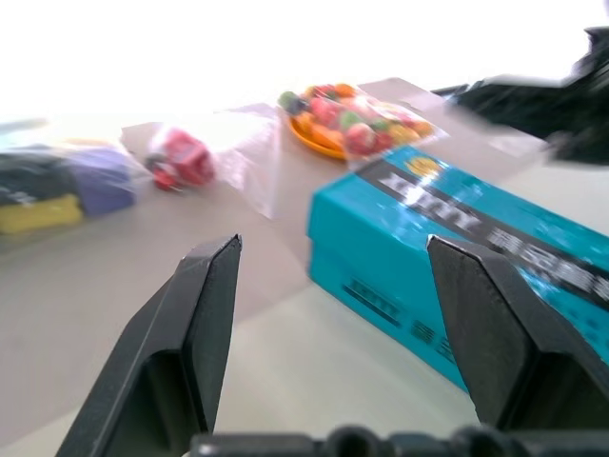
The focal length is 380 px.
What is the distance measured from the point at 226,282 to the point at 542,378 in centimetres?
6.3

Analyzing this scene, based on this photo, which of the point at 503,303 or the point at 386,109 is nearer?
the point at 503,303

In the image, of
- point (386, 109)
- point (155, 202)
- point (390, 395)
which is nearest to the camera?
point (390, 395)

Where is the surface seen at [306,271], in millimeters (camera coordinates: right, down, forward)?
(2, 39, 349)

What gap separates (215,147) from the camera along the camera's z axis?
0.411 meters

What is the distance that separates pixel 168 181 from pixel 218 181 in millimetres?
55

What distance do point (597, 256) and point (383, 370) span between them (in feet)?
0.559

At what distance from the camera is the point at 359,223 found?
0.271m

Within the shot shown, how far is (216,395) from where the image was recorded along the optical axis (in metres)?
0.075

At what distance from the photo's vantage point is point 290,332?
0.985 ft

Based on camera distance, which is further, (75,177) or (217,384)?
(75,177)

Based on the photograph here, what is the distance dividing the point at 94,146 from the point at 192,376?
37.8 centimetres

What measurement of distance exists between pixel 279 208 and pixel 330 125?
0.167 meters

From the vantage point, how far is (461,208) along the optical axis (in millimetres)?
288

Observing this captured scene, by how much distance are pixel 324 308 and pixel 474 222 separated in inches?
5.44

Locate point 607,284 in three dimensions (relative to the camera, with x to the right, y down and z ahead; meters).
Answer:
(0.196, 0.035, 0.239)

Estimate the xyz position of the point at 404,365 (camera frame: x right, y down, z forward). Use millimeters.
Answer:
(77, 103, 285)

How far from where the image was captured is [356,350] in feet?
0.962

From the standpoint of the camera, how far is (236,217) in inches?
15.73

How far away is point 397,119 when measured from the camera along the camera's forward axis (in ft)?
1.687

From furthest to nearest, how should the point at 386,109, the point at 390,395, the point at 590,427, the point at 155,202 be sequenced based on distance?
1. the point at 386,109
2. the point at 155,202
3. the point at 390,395
4. the point at 590,427

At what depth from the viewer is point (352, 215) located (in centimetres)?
27.3

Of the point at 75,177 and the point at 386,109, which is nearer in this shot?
the point at 75,177
